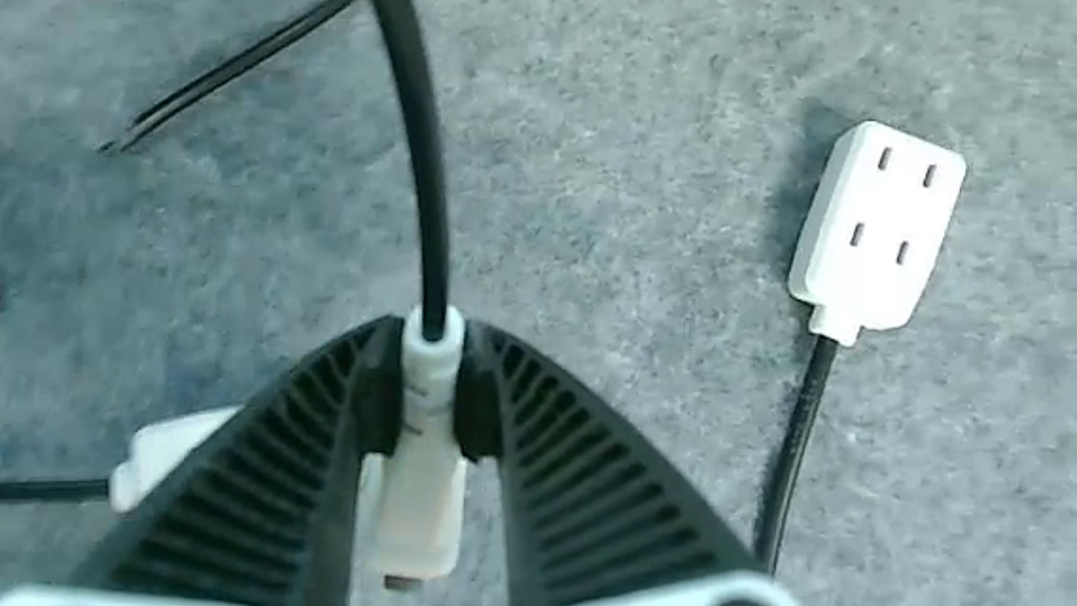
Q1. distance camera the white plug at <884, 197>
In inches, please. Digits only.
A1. 8.6

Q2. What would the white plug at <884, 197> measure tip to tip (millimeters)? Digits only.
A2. 56

